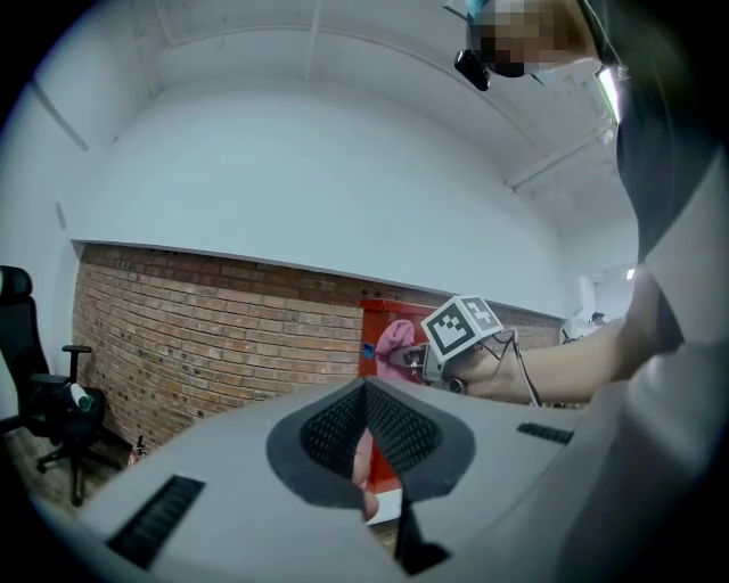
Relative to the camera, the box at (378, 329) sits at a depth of 40cm.
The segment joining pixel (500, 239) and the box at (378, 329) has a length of 144cm.
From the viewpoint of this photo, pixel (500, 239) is 118cm away.
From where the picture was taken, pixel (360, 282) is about 91cm away.
